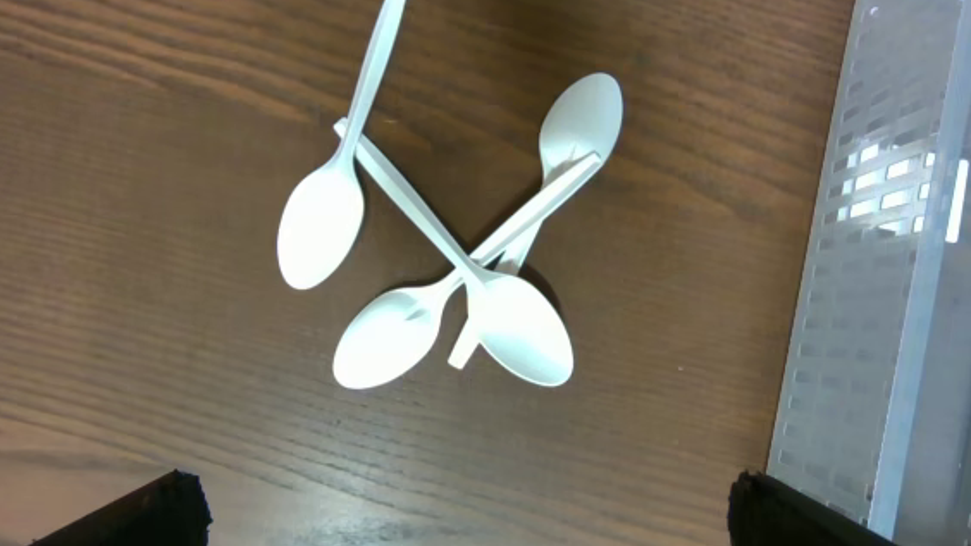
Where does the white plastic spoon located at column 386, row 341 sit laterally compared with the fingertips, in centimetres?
3.6 left
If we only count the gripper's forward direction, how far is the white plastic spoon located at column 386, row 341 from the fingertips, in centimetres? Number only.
16.6
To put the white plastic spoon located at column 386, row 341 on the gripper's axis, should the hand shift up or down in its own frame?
down
